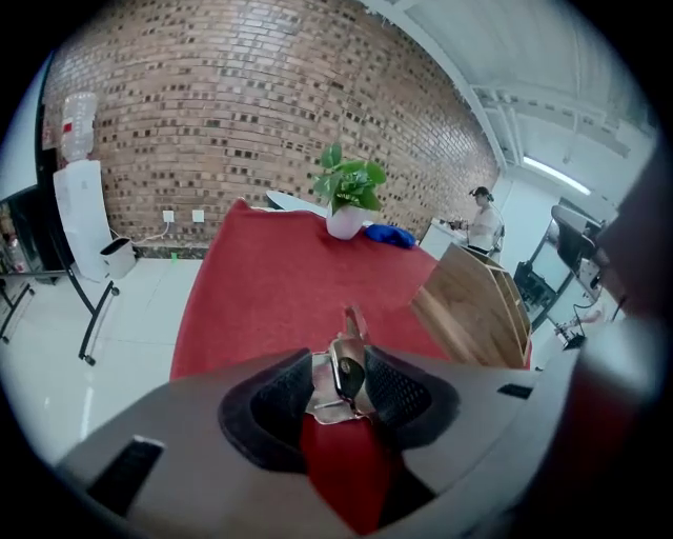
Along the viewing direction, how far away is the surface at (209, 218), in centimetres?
Around 112.6 centimetres
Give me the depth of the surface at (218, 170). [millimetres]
Around 940 millimetres
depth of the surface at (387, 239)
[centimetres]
Around 49.0 centimetres
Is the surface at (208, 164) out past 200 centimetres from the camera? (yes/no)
No
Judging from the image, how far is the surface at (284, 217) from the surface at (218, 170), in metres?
Around 1.126 metres
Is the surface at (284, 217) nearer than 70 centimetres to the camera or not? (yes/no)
Yes
